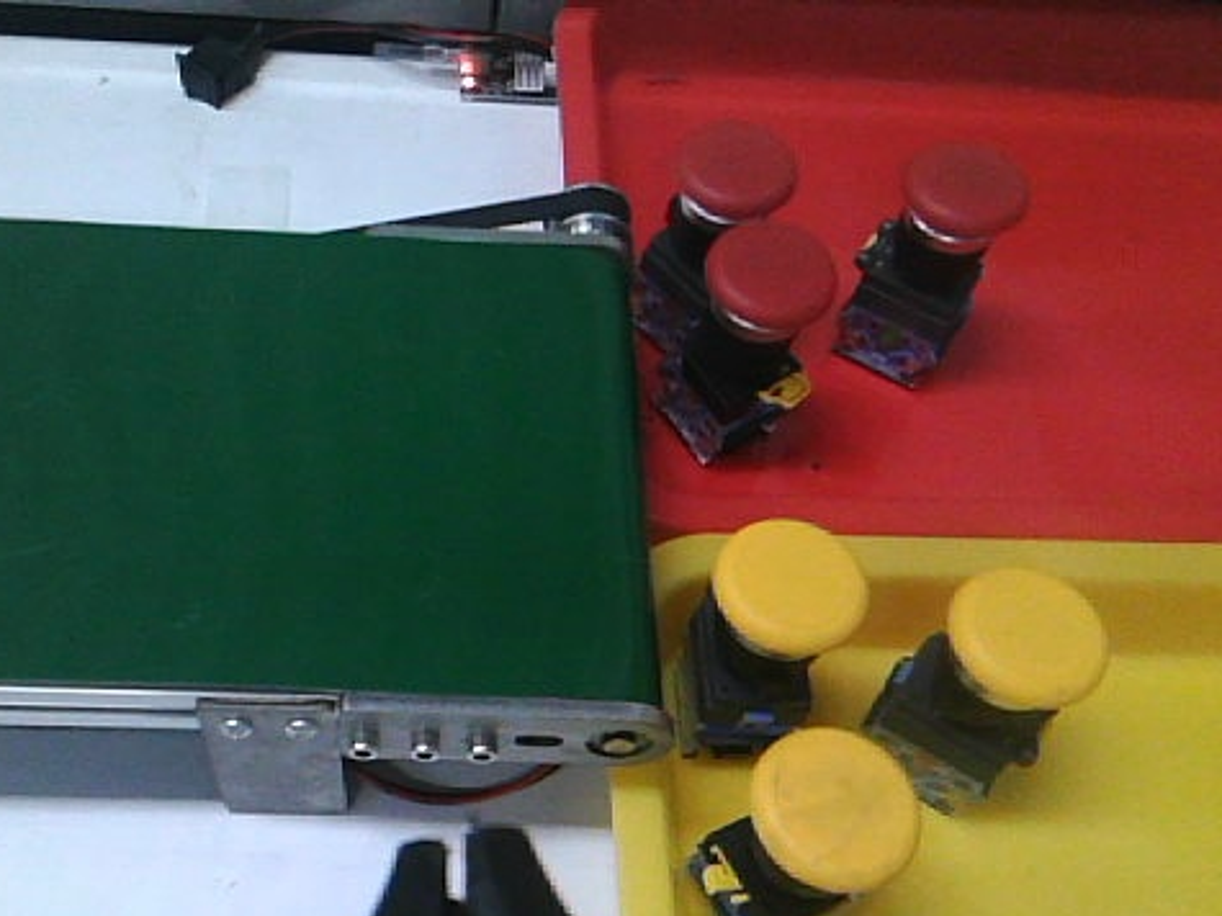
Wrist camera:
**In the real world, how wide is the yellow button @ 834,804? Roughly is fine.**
4 cm

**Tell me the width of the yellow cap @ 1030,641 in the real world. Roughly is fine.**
4 cm

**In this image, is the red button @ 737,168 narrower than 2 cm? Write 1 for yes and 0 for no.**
0

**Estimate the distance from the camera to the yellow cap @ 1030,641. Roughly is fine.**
30 cm

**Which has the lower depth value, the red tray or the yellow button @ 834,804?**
The yellow button

